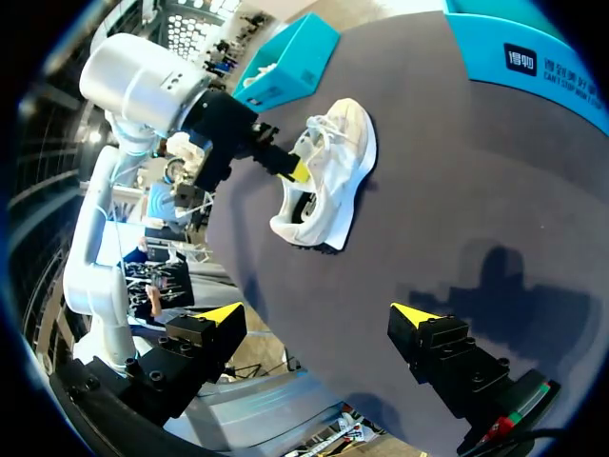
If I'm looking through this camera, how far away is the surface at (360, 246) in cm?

33

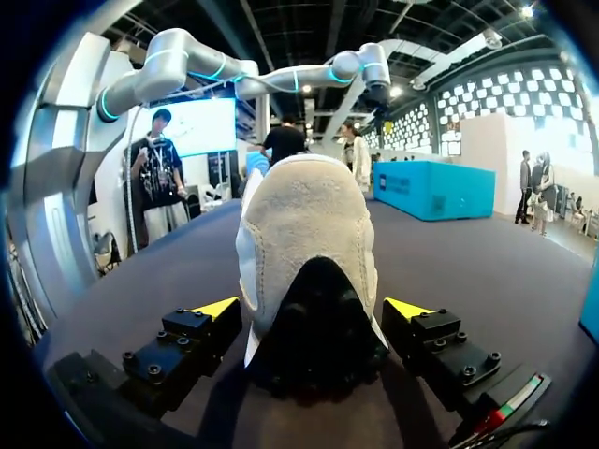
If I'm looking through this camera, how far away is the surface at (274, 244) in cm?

8

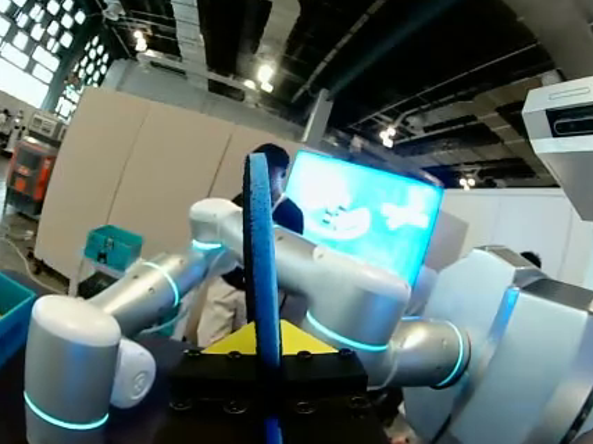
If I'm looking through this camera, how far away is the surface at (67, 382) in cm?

17

